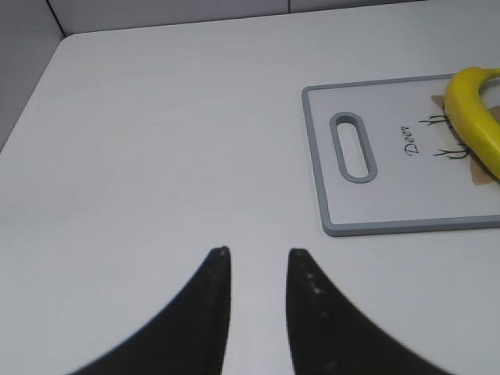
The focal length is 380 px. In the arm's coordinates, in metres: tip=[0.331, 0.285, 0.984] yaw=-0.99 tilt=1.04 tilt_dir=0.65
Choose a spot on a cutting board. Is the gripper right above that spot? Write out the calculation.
Cutting board: pixel (336, 196)
Going straight down, the gripper lands: below the image
Offset right in the image ≈ 0.059 m
Offset up in the image ≈ 0.179 m
Image right, in the arm's axes = (cos(yaw), sin(yaw)) = (cos(-0.99), sin(-0.99)) = (0.549, -0.836)
Image up, in the arm's axes = (-sin(yaw), cos(yaw)) = (0.836, 0.549)
Move = offset right · image right + offset up · image up = 0.059 · (0.549, -0.836) + 0.179 · (0.836, 0.549) = (0.182, 0.049) m
New position = tip + move = (0.331, 0.285) + (0.182, 0.049) = (0.513, 0.334) m
Distance to move = √(0.182² + 0.049²) = 0.188 m
Lined up (within 0.02 m)? 0.188 ≥ 0.02, so no
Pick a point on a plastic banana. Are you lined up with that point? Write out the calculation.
Plastic banana: pixel (478, 109)
Going straight down, the gripper lands: below the image
Offset right in the image ≈ 0.217 m
Offset up in the image ≈ 0.261 m
Image right, in the arm's axes = (cos(yaw), sin(yaw)) = (cos(-0.99), sin(-0.99)) = (0.549, -0.836)
Image up, in the arm's axes = (-sin(yaw), cos(yaw)) = (0.836, 0.549)
Move = offset right · image right + offset up · image up = 0.217 · (0.549, -0.836) + 0.261 · (0.836, 0.549) = (0.337, -0.038) m
New position = tip + move = (0.331, 0.285) + (0.337, -0.038) = (0.668, 0.247) m
Distance to move = √(0.337² + (-0.038)²) = 0.339 m
Lined up (within 0.02 m)? 0.339 ≥ 0.02, so no
